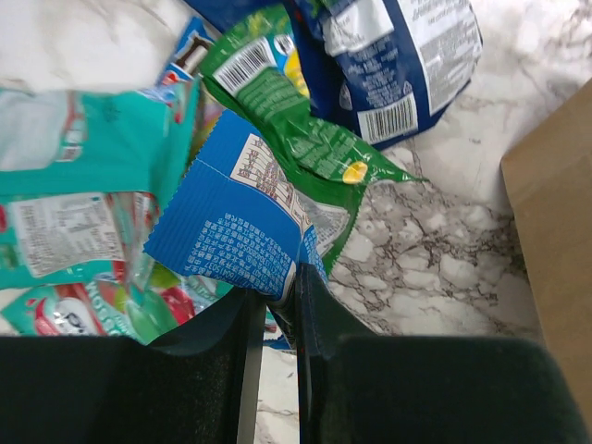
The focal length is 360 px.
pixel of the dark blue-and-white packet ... (x=398, y=65)
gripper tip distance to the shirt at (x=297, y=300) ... no shirt in view
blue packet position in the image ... (x=231, y=231)
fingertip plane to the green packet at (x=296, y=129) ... 3 inches
